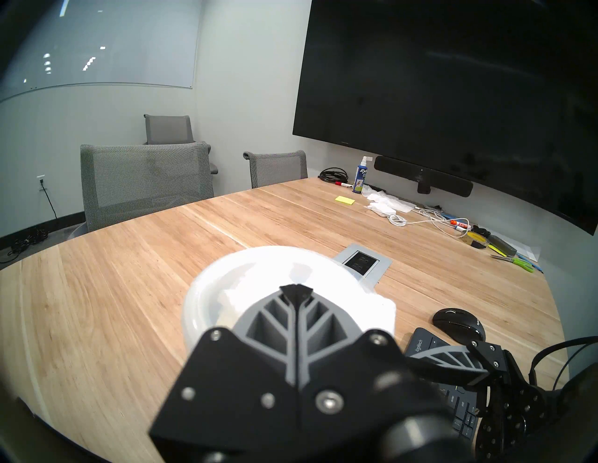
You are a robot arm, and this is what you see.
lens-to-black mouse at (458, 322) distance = 36.9 centimetres
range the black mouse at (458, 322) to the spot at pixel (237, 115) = 200.4 centimetres
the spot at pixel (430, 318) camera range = 41.9 centimetres
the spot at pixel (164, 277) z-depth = 40.8 centimetres
